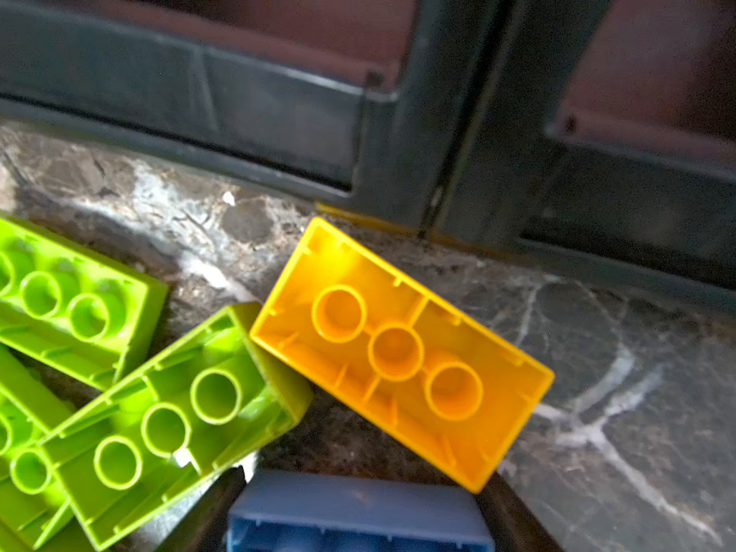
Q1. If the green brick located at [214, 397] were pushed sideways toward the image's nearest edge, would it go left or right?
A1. Left.

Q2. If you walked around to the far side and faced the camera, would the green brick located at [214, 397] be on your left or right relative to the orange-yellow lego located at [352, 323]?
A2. Right.

